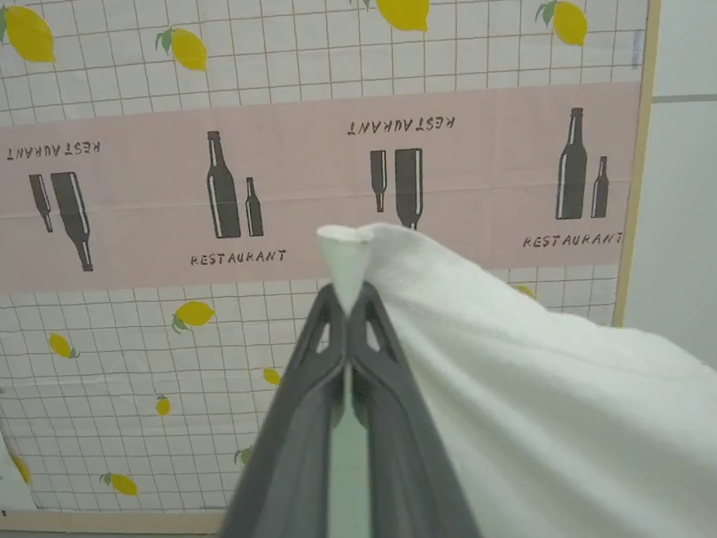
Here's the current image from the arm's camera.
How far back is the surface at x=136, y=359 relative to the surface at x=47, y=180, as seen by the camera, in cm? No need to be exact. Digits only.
12
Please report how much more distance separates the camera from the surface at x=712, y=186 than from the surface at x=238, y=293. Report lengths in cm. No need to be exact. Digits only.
16
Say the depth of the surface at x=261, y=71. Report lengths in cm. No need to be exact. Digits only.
67
